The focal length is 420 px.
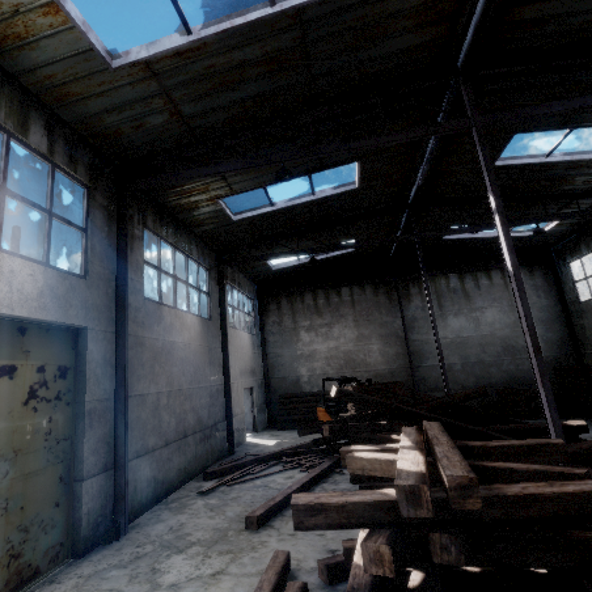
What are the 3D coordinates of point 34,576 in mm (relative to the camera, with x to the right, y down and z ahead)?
(-3995, 4229, 6425)

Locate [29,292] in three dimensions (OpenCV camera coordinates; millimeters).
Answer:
(-4307, -56, 6340)

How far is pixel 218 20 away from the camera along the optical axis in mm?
6438

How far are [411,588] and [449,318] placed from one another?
69.5 ft

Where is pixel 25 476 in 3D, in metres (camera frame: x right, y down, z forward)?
(-4.19, 2.75, 6.34)

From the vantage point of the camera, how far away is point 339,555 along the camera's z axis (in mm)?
6390

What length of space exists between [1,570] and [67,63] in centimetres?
770

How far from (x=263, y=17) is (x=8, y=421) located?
7.45 meters

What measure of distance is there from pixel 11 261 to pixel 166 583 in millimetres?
5243

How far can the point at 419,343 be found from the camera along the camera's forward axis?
23.9 m

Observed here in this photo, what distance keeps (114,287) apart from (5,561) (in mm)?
4972

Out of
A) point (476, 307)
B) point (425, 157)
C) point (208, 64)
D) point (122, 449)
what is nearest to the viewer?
point (208, 64)

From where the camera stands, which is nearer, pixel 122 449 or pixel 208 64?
pixel 208 64

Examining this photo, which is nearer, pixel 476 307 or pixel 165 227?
pixel 165 227

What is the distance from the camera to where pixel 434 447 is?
472 cm

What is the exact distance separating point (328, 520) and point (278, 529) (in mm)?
4681

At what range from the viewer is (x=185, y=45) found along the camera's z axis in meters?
6.51

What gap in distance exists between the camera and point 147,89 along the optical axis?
7.33m

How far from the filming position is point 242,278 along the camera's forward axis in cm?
2188

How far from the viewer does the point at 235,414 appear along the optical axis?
1760cm

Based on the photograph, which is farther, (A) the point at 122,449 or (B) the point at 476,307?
(B) the point at 476,307

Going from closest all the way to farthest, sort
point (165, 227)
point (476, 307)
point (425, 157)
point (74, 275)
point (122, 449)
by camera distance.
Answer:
1. point (74, 275)
2. point (122, 449)
3. point (165, 227)
4. point (425, 157)
5. point (476, 307)

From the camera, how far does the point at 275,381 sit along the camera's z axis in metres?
24.4
